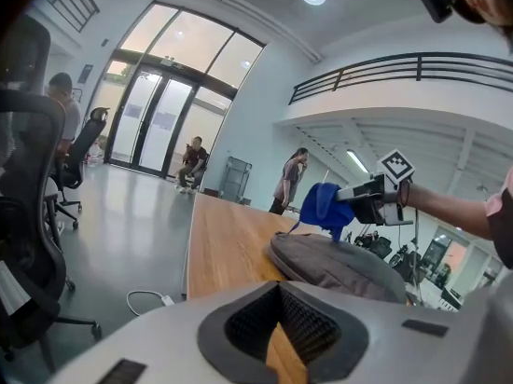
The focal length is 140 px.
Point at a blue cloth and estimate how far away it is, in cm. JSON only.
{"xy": [321, 210], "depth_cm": 29.5}
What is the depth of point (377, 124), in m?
1.90
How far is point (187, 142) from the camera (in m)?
3.01
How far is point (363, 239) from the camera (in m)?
4.98
